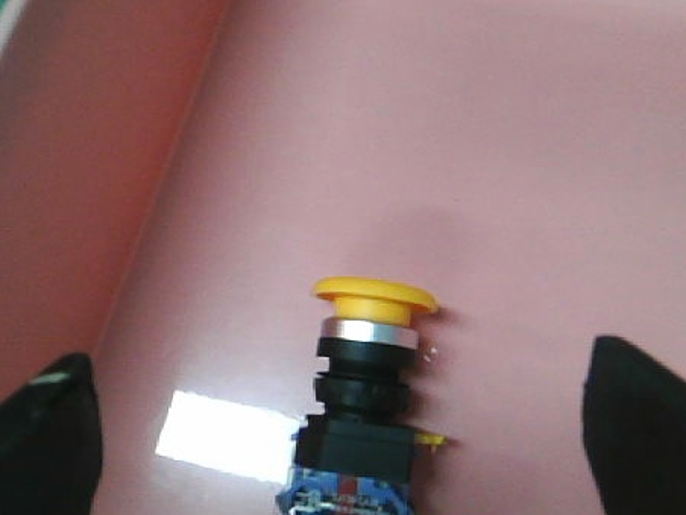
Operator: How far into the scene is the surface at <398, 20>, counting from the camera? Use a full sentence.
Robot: The range from the camera to the surface at <398, 20> is 26.2 cm.
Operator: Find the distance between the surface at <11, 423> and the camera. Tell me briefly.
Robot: The surface at <11, 423> sits 9.2 cm from the camera.
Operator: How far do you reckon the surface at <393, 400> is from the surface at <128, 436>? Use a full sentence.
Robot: The distance separating the surface at <393, 400> and the surface at <128, 436> is roughly 8.3 cm.
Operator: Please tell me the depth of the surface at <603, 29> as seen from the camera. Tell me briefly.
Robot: The depth at the surface at <603, 29> is 25.6 cm.
